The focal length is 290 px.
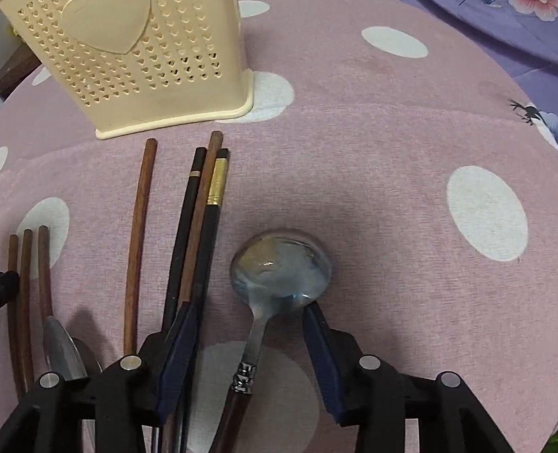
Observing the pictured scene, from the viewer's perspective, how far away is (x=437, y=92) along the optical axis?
197 millimetres

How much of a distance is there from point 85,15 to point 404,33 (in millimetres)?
307

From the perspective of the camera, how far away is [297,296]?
116 millimetres

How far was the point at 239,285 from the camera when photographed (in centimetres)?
12.2

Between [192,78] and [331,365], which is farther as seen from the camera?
[192,78]

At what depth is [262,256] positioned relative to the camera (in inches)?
4.99

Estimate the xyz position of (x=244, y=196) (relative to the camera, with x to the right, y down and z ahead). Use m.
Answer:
(-0.019, -0.017, 0.160)

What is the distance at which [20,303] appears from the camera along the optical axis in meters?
0.13

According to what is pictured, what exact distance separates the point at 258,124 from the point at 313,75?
7.2 cm

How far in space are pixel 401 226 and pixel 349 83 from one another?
0.12 meters

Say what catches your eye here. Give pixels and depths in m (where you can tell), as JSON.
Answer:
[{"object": "dark wooden handle", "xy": [218, 452], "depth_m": 0.089}, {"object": "lone brown chopstick", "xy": [139, 232], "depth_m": 0.151}, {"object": "purple floral cloth", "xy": [503, 13]}]

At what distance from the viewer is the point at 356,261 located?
14.0 cm

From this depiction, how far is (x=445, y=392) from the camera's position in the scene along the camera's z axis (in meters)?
0.06

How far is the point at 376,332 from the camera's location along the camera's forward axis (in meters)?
0.12

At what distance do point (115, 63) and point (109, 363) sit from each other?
0.18 m

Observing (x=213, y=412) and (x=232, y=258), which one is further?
(x=232, y=258)

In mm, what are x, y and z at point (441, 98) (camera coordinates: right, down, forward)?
(139, -107, 194)
